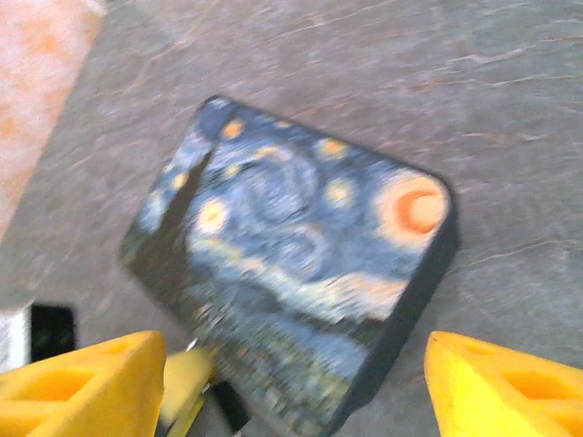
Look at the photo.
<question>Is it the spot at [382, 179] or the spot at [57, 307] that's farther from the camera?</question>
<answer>spot at [57, 307]</answer>
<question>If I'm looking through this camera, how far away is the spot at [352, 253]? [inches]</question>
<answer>6</answer>
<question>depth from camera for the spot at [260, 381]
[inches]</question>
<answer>6</answer>
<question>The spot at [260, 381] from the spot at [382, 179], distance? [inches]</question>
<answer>4</answer>
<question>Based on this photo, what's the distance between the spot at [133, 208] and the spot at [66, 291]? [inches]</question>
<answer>4</answer>
